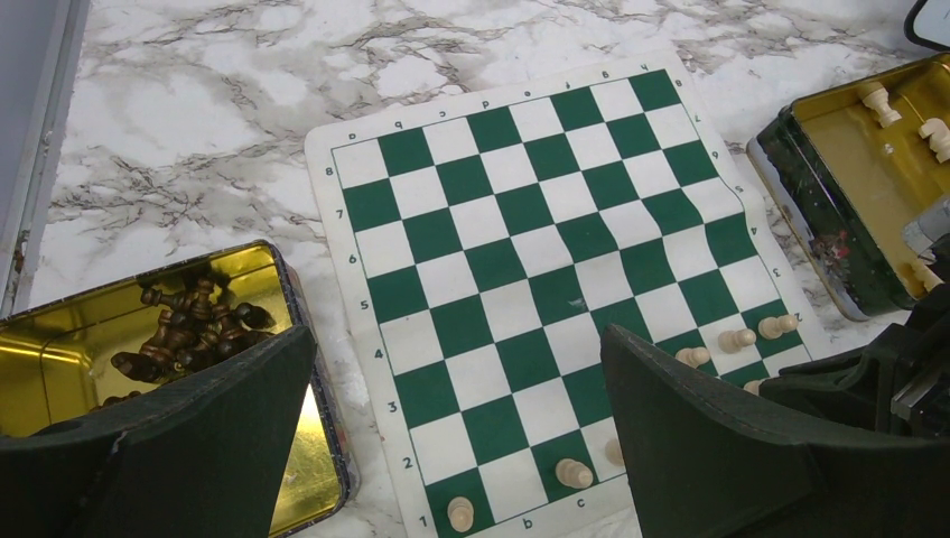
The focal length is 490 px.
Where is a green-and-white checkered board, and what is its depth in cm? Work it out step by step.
Location: (542, 212)
Edge pixels: (357, 352), (775, 243)
Size in the image = √((775 − 357)² + (352 − 243)²) = 432 px
Real size ≈ 33.3 cm
Distance = focal length × real size ÷ size in the image = 490 × 33.3 ÷ 432 = 37.8 cm
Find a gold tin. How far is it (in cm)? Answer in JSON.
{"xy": [61, 339], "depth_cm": 31.0}
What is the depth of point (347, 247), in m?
0.357
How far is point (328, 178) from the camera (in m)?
0.372
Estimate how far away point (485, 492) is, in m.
0.315
